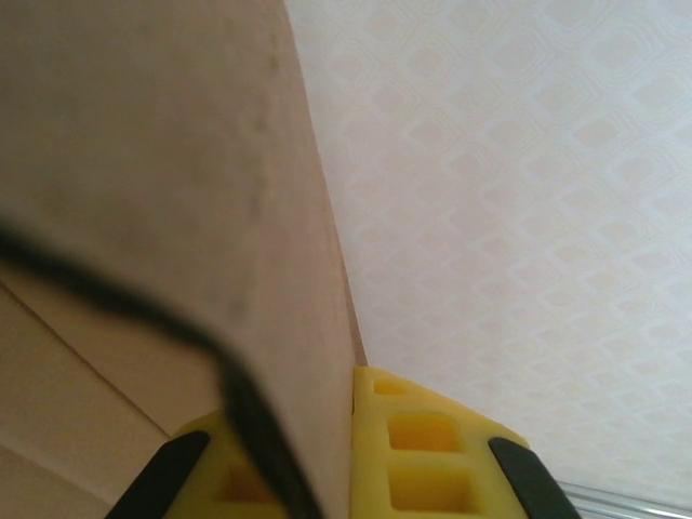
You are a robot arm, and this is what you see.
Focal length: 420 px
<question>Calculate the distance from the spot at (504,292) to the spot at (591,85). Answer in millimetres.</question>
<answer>236 millimetres.</answer>
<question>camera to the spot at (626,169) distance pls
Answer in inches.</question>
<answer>14.2 inches.</answer>
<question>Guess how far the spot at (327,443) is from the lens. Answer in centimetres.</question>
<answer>6.2 centimetres.</answer>
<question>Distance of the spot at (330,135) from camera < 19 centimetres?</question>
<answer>No.</answer>
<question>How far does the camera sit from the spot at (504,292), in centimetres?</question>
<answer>48.8 centimetres.</answer>
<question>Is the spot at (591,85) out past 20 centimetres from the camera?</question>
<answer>Yes.</answer>
